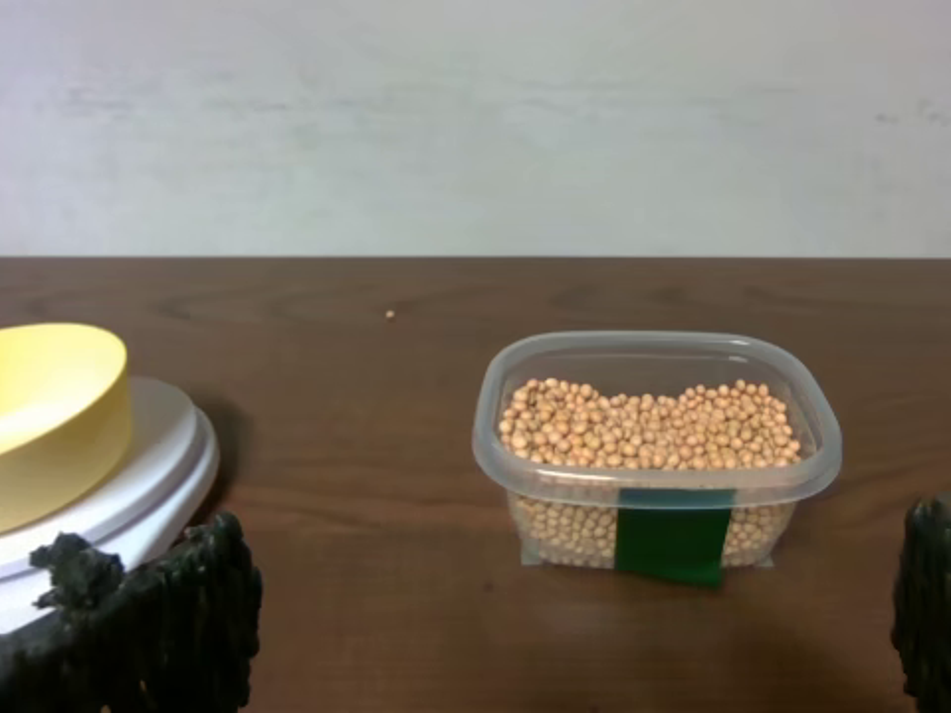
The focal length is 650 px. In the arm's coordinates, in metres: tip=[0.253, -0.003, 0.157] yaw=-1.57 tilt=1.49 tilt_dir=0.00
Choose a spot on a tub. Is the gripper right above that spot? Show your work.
Tub: at (529, 519)
Where the gripper would land: below the picture
Error right in the picture ≈ -0.018 m
Error up in the picture ≈ 0.140 m
Picture right, in the arm's axes = (cos(yaw), sin(yaw)) = (cos(-1.57), sin(-1.57)) = (0.001, -1.000)
Picture up, in the arm's axes = (-sin(yaw), cos(yaw)) = (1.000, 0.001)
Move = error right × picture right + error up × picture up = -0.018 × (0.001, -1.000) + 0.140 × (1.000, 0.001) = (0.140, 0.018) m
New position = tip + move = (0.253, -0.003) + (0.140, 0.018) = (0.393, 0.015) m
Length of the move = √(0.140² + 0.018²) = 0.141 m
Lined up (within 0.02 m)? 0.141 ≥ 0.02, so no
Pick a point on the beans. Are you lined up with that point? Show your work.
Beans: at (652, 420)
Where the gripper would land: below the picture
Error right in the picture ≈ 0.038 m
Error up in the picture ≈ 0.183 m
Picture right, in the arm's axes = (cos(yaw), sin(yaw)) = (cos(-1.57), sin(-1.57)) = (0.001, -1.000)
Picture up, in the arm's axes = (-sin(yaw), cos(yaw)) = (1.000, 0.001)
Move = error right × picture right + error up × picture up = 0.038 × (0.001, -1.000) + 0.183 × (1.000, 0.001) = (0.183, -0.038) m
New position = tip + move = (0.253, -0.003) + (0.183, -0.038) = (0.436, -0.041) m
Length of the move = √(0.183² + (-0.038)²) = 0.187 m
Lined up (within 0.02 m)? 0.187 ≥ 0.02, so no
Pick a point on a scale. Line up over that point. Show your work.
Scale: at (155, 486)
Where the gripper would land: below the picture
Error right in the picture ≈ -0.190 m
Error up in the picture ≈ 0.158 m
Picture right, in the arm's axes = (cos(yaw), sin(yaw)) = (cos(-1.57), sin(-1.57)) = (0.001, -1.000)
Picture up, in the arm's axes = (-sin(yaw), cos(yaw)) = (1.000, 0.001)
Move = error right × picture right + error up × picture up = -0.190 × (0.001, -1.000) + 0.158 × (1.000, 0.001) = (0.158, 0.190) m
New position = tip + move = (0.253, -0.003) + (0.158, 0.190) = (0.411, 0.187) m
Length of the move = √(0.158² + 0.190²) = 0.247 m
Already lined up (within 0.02 m)? 0.247 ≥ 0.02, so no
